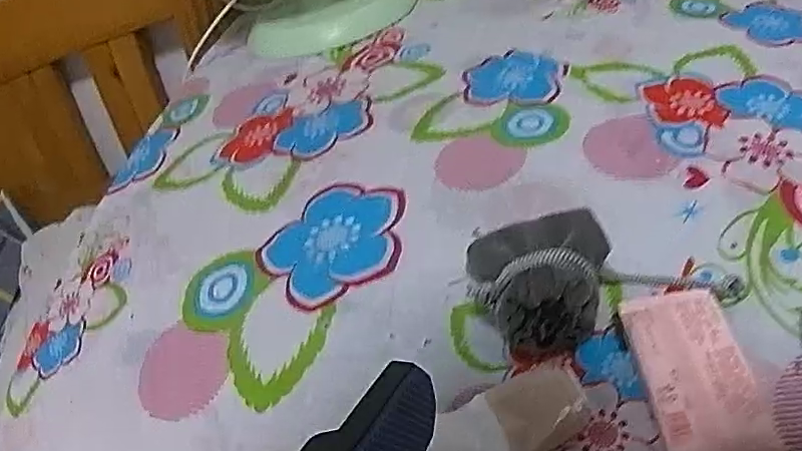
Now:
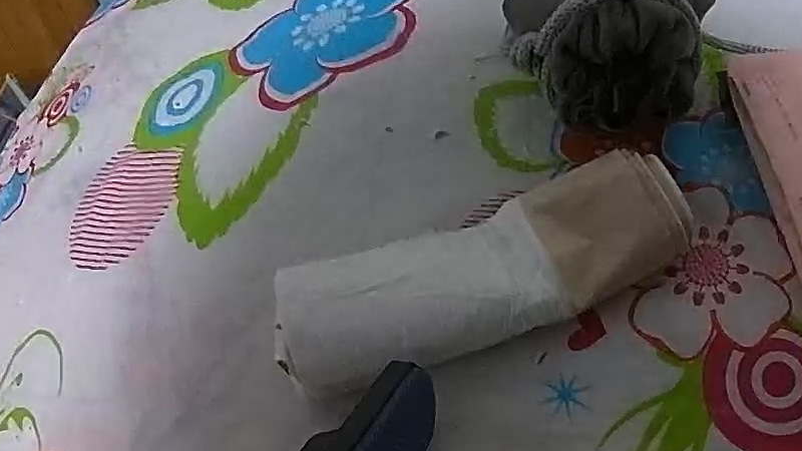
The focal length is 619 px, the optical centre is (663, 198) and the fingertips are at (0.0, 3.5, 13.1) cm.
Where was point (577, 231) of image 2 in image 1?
[520, 416]
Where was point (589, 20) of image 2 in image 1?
[523, 281]
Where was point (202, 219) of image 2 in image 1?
[256, 391]
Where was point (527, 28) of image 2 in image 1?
[484, 278]
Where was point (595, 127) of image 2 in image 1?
[530, 347]
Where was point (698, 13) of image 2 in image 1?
[596, 267]
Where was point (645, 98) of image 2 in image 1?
[560, 331]
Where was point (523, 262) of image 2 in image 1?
[488, 433]
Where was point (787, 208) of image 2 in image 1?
[652, 396]
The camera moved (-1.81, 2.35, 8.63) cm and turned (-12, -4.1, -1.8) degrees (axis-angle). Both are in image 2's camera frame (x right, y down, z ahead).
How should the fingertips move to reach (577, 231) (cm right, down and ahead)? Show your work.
In image 1: (520, 416)
Lens distortion: too large to triangulate
Depth ≈ 13.0 cm
Right of the camera = (x − centre x) × depth / focal length = (577 − 663) × 13.0 / 619 = -1.8 cm
Down from the camera = (y − centre y) × depth / focal length = (231 − 198) × 13.0 / 619 = 0.7 cm
From the fingertips = (right, down, depth) − fingertips = (-1.8, 0.7, 13.0) − (0.0, 3.5, 13.1) = (-1.8, -2.8, -0.1) cm
Between the fingers? no
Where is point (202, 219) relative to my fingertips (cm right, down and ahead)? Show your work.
In image 1: (256, 391)
Lens distortion: significant, but it mostly cancels in the depth
Corrected for the turn = (256, 391) rotated by (12, 4.1, 1.8) degrees = (327, 240)
Shift in x = 327 − 202 = 125 px
Pixels from centre = 327 − 663 = -336 px
Depth = (focal length × move right − pixels from centre × move ahead) / shift = (619 × (-1.81) − (-336) × 8.63) / 125 = (-1120.39 − (-2899.68)) / 125 = 1779.29 / 125 = 14.2 cm
Right of the camera ≈ -13.3 cm
Down from the camera ≈ 0.6 cm
From the fingertips = (right, down, depth) − fingertips = (-13.3, 0.6, 14.2) − (0.0, 3.5, 13.1) = (-13.3, -2.9, 1.1) cm
Between the fingers? no
